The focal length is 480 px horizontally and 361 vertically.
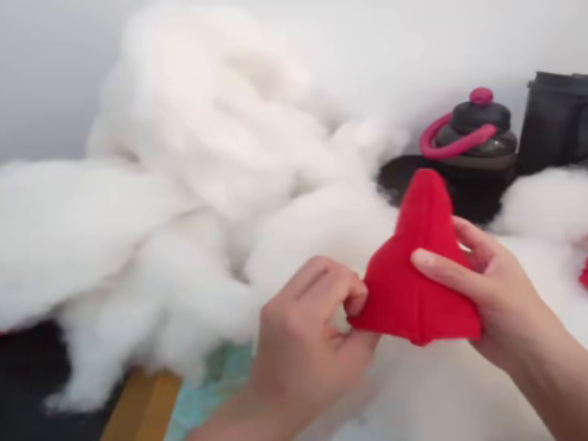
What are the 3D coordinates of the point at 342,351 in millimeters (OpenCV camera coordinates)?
(30, 97, 301)

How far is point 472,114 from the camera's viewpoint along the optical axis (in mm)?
593

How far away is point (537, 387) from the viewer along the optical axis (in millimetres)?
302

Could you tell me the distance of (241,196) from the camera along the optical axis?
1.495ft

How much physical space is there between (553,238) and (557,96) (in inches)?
9.06

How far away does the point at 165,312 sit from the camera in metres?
0.411

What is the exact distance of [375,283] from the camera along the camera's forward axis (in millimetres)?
313

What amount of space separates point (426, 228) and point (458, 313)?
70mm

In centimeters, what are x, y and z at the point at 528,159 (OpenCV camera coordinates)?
(32.9, -11.0, 62.9)

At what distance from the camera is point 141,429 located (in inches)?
15.71

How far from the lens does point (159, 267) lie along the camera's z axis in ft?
1.345

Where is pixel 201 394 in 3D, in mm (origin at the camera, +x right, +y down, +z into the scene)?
(-64, 165, 411)

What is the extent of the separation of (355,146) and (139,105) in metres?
0.285

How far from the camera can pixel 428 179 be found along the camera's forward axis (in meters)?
0.340

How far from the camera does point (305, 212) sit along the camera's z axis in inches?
16.32
